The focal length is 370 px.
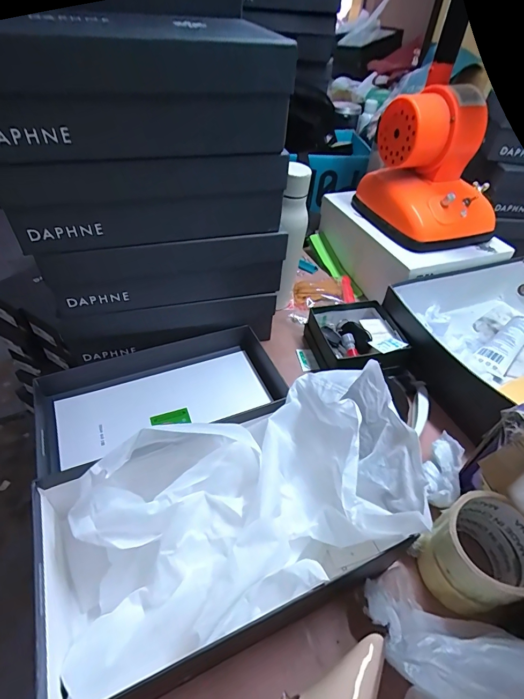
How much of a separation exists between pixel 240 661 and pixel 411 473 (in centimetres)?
22.1

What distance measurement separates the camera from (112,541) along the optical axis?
0.31 metres

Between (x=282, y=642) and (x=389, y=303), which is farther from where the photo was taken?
(x=389, y=303)

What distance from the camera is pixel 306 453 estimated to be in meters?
0.40

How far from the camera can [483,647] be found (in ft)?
0.95

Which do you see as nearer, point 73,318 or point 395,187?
point 73,318

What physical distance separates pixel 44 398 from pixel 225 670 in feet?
1.22

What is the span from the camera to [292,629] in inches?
13.40

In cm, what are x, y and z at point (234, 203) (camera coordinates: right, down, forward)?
(-3.2, -17.0, 43.7)

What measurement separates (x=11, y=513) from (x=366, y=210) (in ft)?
3.84

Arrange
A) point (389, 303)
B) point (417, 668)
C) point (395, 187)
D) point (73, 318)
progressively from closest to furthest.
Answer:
point (417, 668), point (73, 318), point (389, 303), point (395, 187)

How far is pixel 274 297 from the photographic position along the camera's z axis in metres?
0.56

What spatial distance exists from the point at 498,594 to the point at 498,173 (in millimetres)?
728

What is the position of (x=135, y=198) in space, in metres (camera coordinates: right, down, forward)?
(-0.134, -0.160, 0.396)

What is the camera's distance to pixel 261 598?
0.29 m

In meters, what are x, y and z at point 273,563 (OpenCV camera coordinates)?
(0.009, 0.170, 0.297)

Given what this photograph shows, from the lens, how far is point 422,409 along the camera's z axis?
508mm

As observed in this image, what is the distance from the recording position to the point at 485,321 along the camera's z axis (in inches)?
26.57

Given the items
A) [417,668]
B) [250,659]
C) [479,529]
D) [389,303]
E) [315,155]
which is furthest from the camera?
[315,155]

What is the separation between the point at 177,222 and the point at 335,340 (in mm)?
290

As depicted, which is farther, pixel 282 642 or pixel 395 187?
pixel 395 187

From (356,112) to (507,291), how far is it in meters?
0.78

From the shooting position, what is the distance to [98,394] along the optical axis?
0.52 metres
